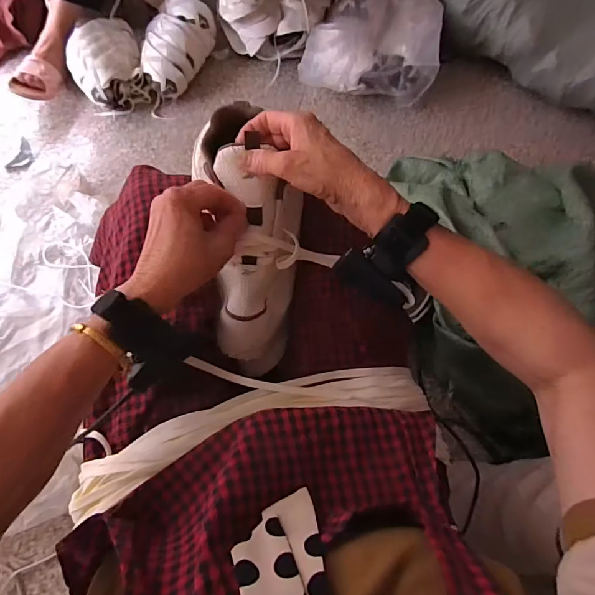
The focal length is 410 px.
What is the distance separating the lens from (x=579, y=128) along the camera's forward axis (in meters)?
1.171

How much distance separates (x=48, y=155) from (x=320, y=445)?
1.054 metres

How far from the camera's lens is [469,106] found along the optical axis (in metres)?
1.177

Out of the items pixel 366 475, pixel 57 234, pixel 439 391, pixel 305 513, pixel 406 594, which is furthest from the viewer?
pixel 57 234

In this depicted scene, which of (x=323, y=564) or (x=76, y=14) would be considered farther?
(x=76, y=14)

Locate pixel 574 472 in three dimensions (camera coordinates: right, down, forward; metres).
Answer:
(0.165, 0.105, 0.248)

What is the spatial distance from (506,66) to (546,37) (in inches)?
5.73

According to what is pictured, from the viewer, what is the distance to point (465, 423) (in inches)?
31.08

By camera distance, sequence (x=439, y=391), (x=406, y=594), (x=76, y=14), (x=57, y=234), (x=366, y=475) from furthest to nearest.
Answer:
(x=76, y=14)
(x=57, y=234)
(x=439, y=391)
(x=366, y=475)
(x=406, y=594)

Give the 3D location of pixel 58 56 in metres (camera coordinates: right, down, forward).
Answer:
(-0.626, -0.630, 1.062)

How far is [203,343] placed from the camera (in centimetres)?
42.4

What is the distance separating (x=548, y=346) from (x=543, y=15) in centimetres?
112.9

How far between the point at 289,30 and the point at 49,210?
0.763 meters

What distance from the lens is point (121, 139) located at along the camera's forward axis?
106.4 cm

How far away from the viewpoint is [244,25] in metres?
1.088

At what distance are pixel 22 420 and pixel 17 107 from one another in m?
1.258

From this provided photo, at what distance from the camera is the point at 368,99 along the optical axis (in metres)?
1.177

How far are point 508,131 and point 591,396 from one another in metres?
1.072

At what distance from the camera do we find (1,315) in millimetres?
783

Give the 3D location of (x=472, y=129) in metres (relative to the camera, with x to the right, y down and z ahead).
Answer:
(0.475, -0.458, 1.138)

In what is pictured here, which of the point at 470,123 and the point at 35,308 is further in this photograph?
the point at 470,123

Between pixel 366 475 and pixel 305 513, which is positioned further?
pixel 366 475

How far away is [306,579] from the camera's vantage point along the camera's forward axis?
0.225 meters
